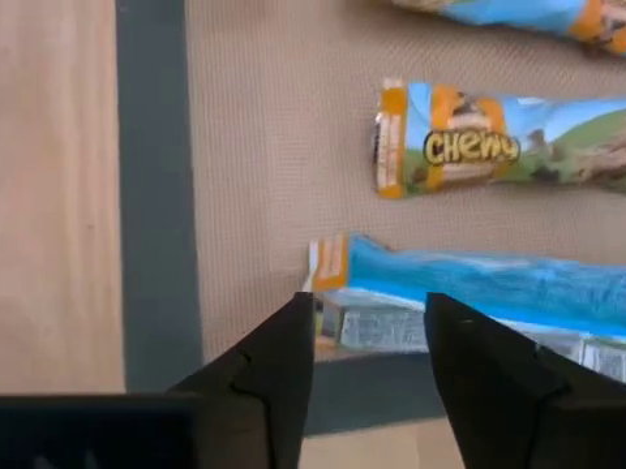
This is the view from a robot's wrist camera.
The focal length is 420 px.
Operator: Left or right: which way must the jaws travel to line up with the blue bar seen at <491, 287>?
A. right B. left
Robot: A.
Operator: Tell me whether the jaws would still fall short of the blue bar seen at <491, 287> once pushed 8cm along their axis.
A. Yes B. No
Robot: B.
